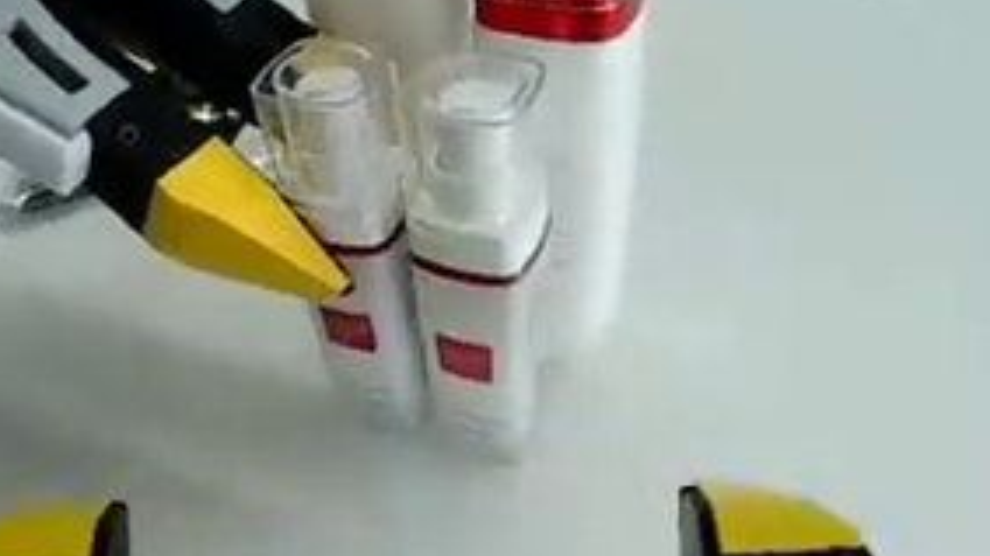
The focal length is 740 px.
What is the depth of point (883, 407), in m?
0.195
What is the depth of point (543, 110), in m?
0.174
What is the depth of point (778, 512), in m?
0.081
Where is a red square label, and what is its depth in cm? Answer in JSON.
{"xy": [467, 361], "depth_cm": 17.8}
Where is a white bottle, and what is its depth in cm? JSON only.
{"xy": [484, 197], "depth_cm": 15.1}
